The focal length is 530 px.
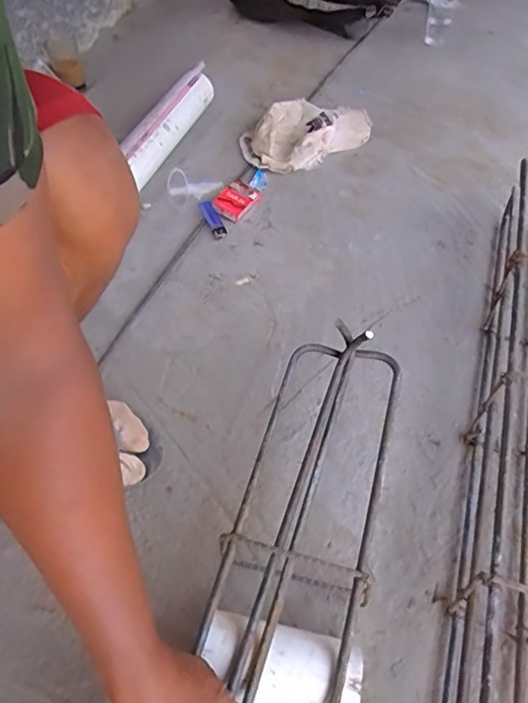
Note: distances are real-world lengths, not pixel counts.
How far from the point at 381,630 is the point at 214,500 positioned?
23.9cm

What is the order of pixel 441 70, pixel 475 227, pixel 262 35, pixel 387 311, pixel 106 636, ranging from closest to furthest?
pixel 106 636 < pixel 387 311 < pixel 475 227 < pixel 441 70 < pixel 262 35

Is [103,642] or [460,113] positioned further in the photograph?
[460,113]

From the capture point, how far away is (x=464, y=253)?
0.96 m

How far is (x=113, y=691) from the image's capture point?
0.36m

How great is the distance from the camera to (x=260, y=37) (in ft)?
5.34

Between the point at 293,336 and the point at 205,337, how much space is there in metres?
0.14

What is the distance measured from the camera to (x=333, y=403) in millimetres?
617

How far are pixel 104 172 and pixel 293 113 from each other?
992 mm

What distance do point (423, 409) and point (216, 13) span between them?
156.7 cm

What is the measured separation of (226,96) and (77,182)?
3.637 feet

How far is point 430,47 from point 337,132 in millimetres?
643

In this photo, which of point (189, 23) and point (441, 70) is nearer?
point (441, 70)

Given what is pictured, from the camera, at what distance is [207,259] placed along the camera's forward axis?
37.01 inches

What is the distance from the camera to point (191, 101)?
1190mm

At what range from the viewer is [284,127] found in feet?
3.96

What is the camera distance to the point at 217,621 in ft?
1.65

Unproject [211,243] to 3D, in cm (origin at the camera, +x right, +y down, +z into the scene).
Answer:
(-9.6, -19.8, 96.9)

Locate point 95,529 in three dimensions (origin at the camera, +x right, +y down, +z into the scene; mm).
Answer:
(-108, 114, 339)

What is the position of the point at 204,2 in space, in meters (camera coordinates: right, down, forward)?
(-0.195, -1.143, 1.730)

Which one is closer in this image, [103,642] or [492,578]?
[103,642]

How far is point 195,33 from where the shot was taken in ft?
5.50

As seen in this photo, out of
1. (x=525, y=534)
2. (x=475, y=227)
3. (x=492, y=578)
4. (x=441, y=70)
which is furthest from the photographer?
(x=441, y=70)
